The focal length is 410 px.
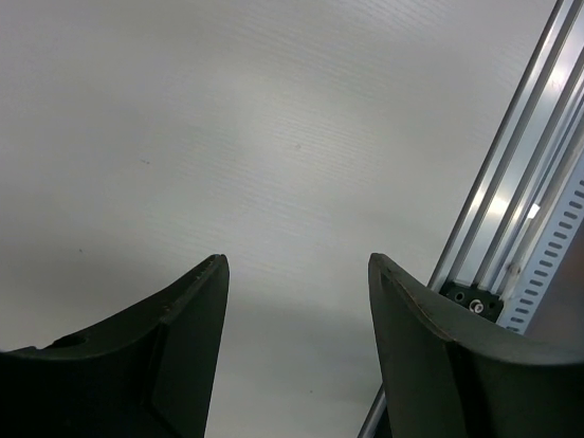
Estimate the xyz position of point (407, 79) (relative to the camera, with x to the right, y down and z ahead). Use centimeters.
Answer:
(9.3, -11.2, 33.0)

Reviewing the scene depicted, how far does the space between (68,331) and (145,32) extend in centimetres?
23.9

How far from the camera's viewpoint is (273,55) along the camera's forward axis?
303 mm

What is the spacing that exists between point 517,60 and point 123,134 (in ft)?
1.070

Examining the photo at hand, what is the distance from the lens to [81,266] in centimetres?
31.9

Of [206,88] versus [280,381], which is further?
[280,381]

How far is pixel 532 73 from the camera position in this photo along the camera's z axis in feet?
1.155

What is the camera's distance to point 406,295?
0.102m

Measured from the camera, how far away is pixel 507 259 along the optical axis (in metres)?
0.398

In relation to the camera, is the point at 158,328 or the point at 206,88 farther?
the point at 206,88

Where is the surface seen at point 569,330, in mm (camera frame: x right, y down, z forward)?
(304, 122, 447)

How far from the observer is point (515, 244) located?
0.396 m

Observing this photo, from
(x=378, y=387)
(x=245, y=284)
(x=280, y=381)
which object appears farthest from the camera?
(x=378, y=387)

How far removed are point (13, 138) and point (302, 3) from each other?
0.735 feet

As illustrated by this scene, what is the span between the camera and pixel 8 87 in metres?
0.273

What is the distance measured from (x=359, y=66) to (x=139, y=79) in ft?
0.538

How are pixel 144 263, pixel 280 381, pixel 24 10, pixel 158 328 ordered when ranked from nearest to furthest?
1. pixel 158 328
2. pixel 24 10
3. pixel 144 263
4. pixel 280 381

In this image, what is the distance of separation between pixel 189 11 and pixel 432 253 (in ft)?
0.938

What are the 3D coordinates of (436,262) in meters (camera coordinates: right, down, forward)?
(0.136, 0.041, 0.388)

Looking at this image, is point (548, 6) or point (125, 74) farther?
point (548, 6)

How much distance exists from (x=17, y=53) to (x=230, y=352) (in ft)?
0.918

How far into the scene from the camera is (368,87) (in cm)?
32.5

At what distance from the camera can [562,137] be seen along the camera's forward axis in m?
0.373
